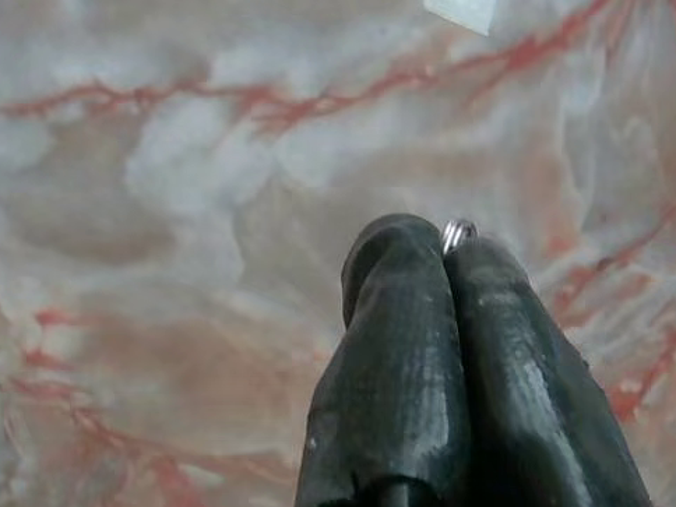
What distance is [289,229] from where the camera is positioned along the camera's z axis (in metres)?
0.27

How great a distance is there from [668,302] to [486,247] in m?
0.41

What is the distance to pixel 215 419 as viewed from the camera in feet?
1.05

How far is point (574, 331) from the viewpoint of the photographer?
1.288ft

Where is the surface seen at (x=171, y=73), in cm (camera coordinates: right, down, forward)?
(-6.5, -7.1, 22.2)

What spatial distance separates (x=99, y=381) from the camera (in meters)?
0.28

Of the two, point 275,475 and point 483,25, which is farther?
point 275,475

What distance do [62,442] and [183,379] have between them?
0.07 meters

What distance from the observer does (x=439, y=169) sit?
0.28 meters

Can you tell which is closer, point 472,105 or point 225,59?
point 225,59

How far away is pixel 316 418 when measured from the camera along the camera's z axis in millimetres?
63

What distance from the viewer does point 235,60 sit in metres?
0.23

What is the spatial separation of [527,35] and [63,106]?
205 mm

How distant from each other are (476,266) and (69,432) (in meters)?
0.28

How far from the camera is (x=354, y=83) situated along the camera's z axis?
0.807ft

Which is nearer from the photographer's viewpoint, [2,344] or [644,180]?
[2,344]

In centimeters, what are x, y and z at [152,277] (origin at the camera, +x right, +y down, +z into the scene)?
(-8.5, 1.1, 26.5)
